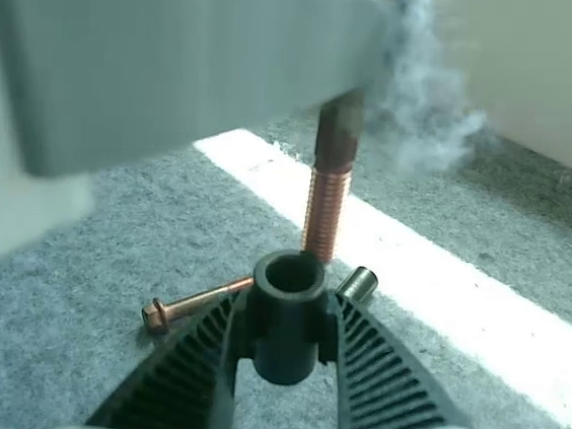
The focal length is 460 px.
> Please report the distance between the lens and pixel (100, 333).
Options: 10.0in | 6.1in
10.0in
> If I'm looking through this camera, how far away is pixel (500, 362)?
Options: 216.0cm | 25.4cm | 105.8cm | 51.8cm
25.4cm
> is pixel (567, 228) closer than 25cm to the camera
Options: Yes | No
No
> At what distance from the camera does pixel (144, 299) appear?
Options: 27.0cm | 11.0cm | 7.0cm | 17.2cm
27.0cm
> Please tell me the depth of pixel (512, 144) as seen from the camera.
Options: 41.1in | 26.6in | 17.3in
17.3in
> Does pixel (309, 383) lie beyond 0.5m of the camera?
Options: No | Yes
No
